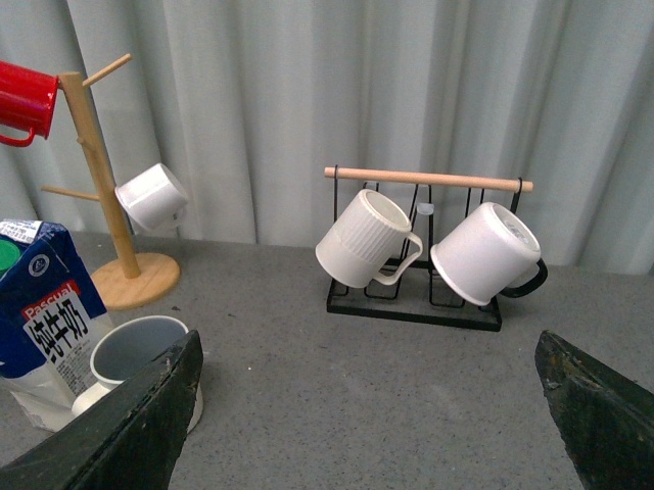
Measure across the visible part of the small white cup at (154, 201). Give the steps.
Real size ~ 7.5 cm
Endpoints: (130, 216), (181, 186)
Size in the image = sqrt((181 - 130)**2 + (216 - 186)**2) = 59 px
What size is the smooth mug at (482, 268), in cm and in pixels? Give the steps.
Real size ~ 10.9 cm
Endpoints: (456, 292), (528, 229)
Size in the image = sqrt((528 - 456)**2 + (292 - 229)**2) = 96 px
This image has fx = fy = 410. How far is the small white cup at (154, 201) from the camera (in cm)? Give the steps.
Distance = focal length * real size / size in the image = 410 * 7.5 / 59 = 52.1 cm
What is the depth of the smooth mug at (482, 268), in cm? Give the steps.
Distance = focal length * real size / size in the image = 410 * 10.9 / 96 = 46.6 cm
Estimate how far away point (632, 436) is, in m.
0.07
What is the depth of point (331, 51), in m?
0.53
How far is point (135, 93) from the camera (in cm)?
58.2
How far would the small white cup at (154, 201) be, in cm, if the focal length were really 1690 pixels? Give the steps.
Distance = focal length * real size / size in the image = 1690 * 7.5 / 59 = 214.8 cm
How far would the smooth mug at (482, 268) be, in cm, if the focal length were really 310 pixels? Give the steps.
Distance = focal length * real size / size in the image = 310 * 10.9 / 96 = 35.2 cm
